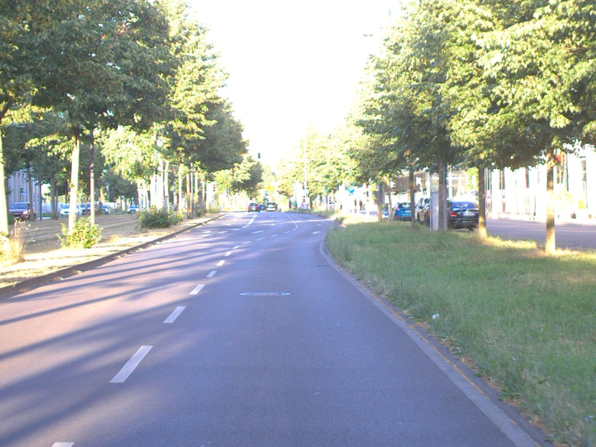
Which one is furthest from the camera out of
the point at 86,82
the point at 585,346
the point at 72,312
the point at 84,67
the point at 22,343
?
the point at 86,82

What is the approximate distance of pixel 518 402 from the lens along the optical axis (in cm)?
1095

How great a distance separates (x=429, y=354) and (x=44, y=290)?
12312 millimetres

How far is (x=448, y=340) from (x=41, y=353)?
4428 mm

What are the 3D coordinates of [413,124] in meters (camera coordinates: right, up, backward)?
(3.35, 2.87, -41.40)

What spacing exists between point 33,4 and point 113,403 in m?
12.4

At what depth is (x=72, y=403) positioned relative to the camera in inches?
446

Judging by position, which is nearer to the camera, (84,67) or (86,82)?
(84,67)

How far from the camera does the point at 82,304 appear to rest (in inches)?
893

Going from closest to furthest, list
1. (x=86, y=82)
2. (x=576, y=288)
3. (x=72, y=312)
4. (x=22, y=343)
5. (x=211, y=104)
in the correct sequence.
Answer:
(x=22, y=343), (x=72, y=312), (x=576, y=288), (x=86, y=82), (x=211, y=104)

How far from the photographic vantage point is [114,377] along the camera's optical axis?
12986 millimetres

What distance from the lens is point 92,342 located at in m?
16.2

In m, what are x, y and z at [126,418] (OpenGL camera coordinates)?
(-1.26, -1.43, -10.48)

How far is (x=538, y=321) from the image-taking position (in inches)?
632

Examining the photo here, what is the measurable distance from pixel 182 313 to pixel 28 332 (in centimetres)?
359

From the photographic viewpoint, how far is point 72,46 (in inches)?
1179

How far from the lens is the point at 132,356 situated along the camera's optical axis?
14627 mm

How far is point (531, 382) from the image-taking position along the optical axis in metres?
10.8

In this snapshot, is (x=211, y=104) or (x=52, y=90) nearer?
(x=52, y=90)

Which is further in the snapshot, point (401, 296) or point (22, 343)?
point (401, 296)

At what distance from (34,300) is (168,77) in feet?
63.4

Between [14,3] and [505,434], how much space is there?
1472cm

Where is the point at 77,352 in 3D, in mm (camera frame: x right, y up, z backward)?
(-2342, -1357, -15109)
